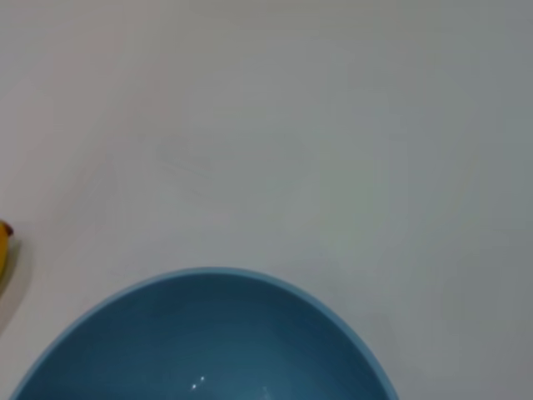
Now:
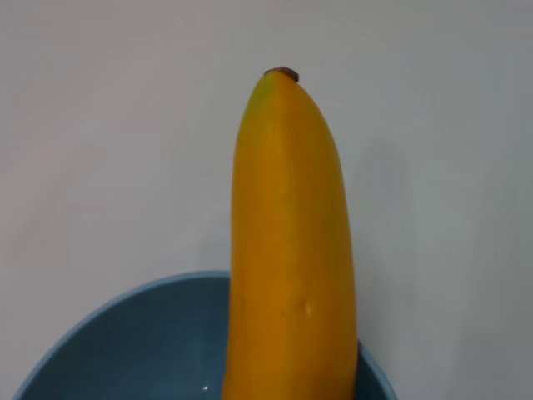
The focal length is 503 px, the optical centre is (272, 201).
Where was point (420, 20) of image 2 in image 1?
[333, 12]
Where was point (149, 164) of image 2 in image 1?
[76, 125]
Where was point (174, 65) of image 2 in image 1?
[103, 32]
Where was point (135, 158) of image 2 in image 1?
[62, 119]
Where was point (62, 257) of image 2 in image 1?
out of view
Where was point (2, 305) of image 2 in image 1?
out of view
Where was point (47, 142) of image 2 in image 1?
out of view
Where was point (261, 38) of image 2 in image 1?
[189, 14]
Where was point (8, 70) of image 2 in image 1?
out of view
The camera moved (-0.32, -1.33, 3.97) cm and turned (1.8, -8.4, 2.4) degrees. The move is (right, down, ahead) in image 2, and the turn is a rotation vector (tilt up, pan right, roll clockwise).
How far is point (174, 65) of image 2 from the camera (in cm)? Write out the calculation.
In image 1: (103, 32)
Lens distortion: small
Without the rotation = (103, 32) rotated by (-1.8, 8.4, -2.4) degrees = (177, 61)
Shift in y = 61 - 65 = -4 px, too small to triangulate
Depth by eye ≈ 43.9 cm
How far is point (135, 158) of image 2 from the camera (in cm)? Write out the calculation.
In image 1: (62, 119)
Lens distortion: small
Without the rotation = (62, 119) rotated by (-1.8, 8.4, -2.4) degrees = (142, 146)
Shift in y = 146 - 158 = -12 px
Pixels from centre = 146 - 201 = -55 px
Depth = (focal length · move down - pixels from centre · move ahead) / shift = (503 · (-1.33) - (-55) · 3.97) / (-12) = (-668.99 - (-218.35)) / (-12) = -450.64 / (-12) = 37.6 cm
